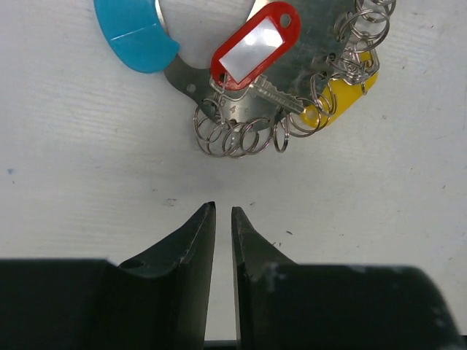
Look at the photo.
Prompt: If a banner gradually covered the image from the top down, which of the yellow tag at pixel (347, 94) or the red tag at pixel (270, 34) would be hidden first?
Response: the red tag

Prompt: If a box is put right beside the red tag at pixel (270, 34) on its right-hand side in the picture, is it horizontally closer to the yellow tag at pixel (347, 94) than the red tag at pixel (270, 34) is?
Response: yes

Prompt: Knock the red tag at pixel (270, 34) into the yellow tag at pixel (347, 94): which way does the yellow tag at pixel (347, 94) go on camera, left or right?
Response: right

